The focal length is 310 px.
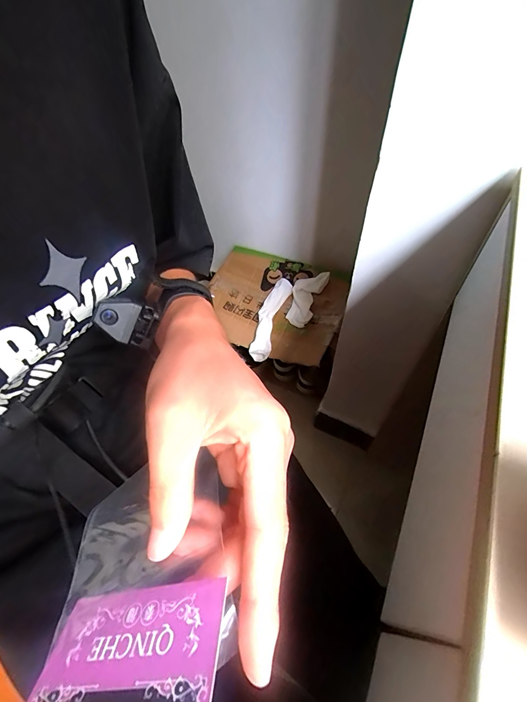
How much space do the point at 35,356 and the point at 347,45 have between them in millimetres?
790

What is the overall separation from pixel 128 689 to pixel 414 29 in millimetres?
470

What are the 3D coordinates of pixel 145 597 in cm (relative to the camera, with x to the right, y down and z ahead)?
(-4.7, 9.8, 12.4)

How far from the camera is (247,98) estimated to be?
0.926 m

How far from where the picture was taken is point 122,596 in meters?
0.128

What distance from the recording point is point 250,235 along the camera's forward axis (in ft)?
3.866

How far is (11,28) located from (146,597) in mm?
258

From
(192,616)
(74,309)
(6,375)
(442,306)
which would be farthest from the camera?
(442,306)

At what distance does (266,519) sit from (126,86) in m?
0.252

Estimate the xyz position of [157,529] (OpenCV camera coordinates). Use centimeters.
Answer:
(-4.6, 7.7, 13.5)

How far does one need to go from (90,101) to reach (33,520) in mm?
325

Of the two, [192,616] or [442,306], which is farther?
[442,306]

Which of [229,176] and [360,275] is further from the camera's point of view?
[229,176]

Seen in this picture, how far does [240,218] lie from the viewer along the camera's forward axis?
1.161 metres

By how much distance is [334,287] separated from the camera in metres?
0.902

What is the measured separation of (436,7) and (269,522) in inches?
14.41

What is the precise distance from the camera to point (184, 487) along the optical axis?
0.137 meters

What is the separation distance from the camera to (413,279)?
59.8 cm

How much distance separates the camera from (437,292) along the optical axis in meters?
0.578

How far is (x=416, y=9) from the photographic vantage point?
0.907 ft

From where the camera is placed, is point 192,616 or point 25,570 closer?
point 192,616

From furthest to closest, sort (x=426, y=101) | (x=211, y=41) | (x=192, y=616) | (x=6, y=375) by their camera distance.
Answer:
(x=211, y=41)
(x=426, y=101)
(x=6, y=375)
(x=192, y=616)

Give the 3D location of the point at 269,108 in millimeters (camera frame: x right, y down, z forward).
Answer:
(17, -690, 887)
